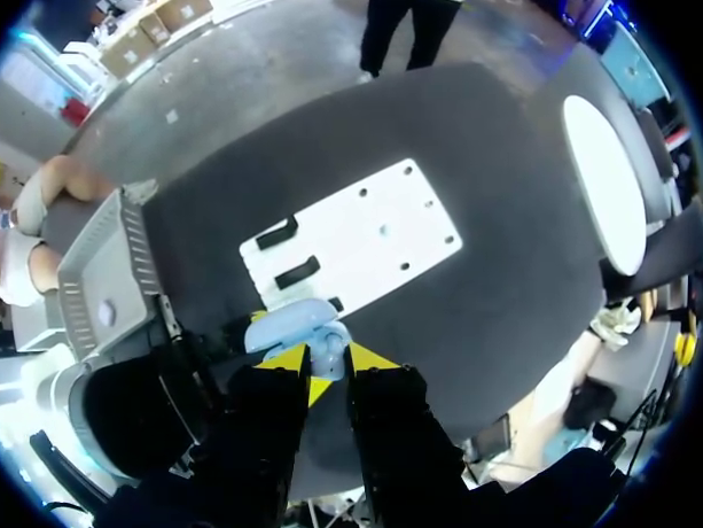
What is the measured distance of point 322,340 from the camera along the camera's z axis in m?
0.11

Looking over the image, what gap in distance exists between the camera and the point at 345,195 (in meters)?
0.34

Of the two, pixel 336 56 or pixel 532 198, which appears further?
pixel 336 56

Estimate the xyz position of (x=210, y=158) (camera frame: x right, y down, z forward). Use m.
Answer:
(-0.246, -0.185, 0.347)

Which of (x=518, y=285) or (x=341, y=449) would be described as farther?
(x=518, y=285)

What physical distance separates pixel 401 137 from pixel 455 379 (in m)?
0.40

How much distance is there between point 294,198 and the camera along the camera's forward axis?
0.34m

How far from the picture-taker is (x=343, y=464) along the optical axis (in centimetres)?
30.6

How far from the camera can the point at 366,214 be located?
0.34 metres

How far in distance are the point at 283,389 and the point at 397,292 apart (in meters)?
0.28

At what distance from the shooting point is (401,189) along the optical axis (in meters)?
0.34

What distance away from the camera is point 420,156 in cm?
35.4

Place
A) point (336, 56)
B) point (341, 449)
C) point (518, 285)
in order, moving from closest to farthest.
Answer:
1. point (341, 449)
2. point (518, 285)
3. point (336, 56)

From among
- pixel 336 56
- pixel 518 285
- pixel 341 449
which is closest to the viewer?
pixel 341 449

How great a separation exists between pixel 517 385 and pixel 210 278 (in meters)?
0.56

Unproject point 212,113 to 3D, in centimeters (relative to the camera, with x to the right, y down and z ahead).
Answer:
(-86.4, -95.7, 113.2)

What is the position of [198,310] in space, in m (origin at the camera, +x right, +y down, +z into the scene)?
(-0.238, 0.075, 0.324)

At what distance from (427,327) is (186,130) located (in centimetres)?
169.7

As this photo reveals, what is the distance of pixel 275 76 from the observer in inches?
45.67

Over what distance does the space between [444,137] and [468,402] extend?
451 mm

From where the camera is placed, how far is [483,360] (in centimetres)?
33.1

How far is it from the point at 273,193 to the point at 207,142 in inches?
47.87

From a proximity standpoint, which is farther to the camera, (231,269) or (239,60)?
(239,60)
